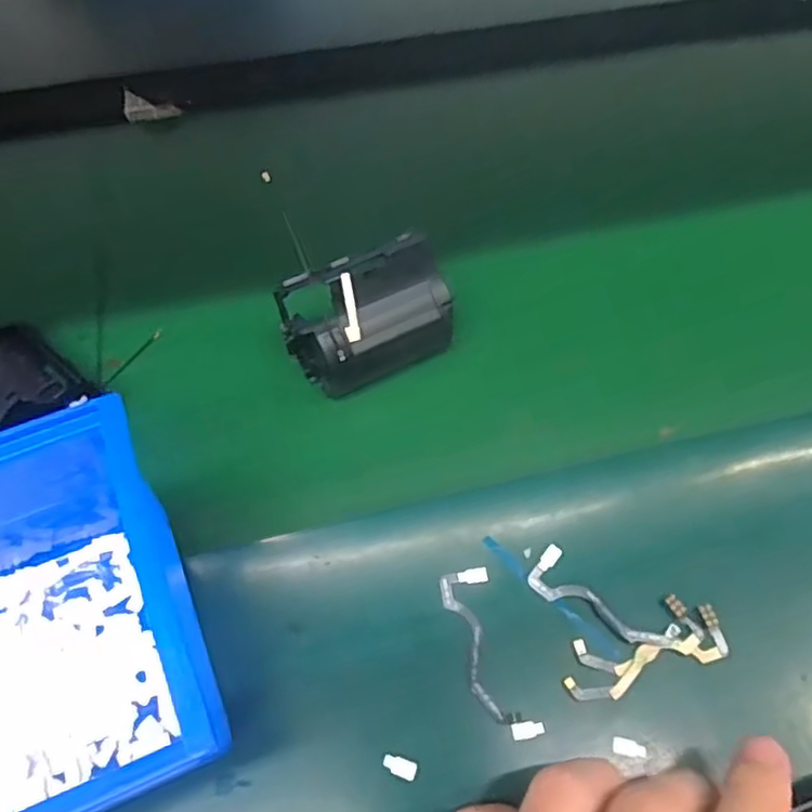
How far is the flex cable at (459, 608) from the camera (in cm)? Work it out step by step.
Edges: (457, 572), (519, 741)
True size ≈ 6.3 cm
Size in pixels = √((519 - 457)² + (741 - 572)²) = 180 px
Focal length ≈ 670 px
Depth = focal length · true size / size in pixels = 670 · 6.3 / 180 = 23.4 cm
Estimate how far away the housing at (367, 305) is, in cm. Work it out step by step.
Edges: (287, 351), (445, 280)
True size ≈ 7.7 cm
Size in pixels = √((445 - 287)² + (351 - 280)²) = 173 px
Depth = focal length · true size / size in pixels = 670 · 7.7 / 173 = 29.8 cm
